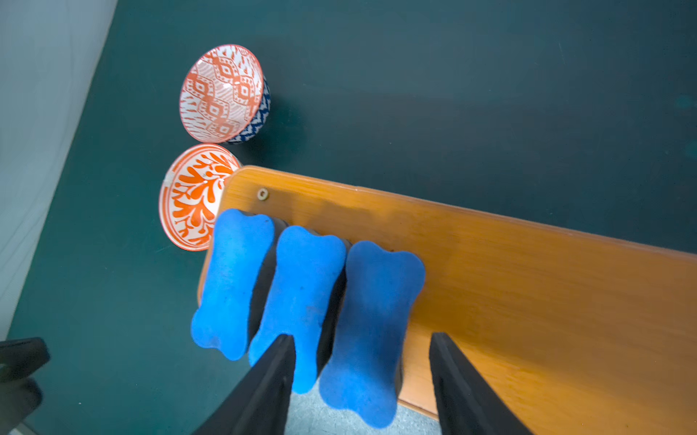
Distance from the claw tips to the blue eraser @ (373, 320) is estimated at 1.3 centimeters.
